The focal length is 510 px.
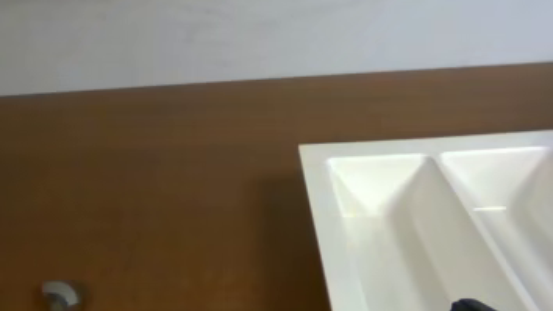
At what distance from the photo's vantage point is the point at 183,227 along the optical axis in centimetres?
38.4

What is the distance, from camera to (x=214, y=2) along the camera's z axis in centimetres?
56.6

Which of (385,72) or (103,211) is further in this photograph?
(385,72)

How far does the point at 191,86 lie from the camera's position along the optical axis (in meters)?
0.606

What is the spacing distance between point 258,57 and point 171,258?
316 mm

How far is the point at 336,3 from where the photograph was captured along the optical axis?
0.579 m

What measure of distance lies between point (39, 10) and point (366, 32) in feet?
1.236

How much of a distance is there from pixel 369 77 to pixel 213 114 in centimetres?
19.5

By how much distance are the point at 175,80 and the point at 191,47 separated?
0.151ft

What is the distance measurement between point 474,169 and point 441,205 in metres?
0.049

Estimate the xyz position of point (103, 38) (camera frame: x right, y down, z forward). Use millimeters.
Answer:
(-203, -138, 574)

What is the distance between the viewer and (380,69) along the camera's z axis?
2.042ft

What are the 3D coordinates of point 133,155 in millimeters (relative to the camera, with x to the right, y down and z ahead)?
(-137, 0, 473)

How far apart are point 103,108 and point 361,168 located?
0.323m

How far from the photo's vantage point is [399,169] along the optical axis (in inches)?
14.91

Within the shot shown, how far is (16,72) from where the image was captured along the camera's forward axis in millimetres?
585

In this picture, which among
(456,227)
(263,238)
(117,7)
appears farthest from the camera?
(117,7)

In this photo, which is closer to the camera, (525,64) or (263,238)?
(263,238)

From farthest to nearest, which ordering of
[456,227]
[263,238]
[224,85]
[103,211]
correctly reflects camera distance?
1. [224,85]
2. [103,211]
3. [263,238]
4. [456,227]

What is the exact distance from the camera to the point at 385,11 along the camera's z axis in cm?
58.8

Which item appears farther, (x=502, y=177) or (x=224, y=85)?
(x=224, y=85)

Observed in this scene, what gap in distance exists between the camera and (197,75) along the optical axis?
1.995 ft

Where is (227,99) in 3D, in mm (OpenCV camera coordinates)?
(-57, -63, 572)
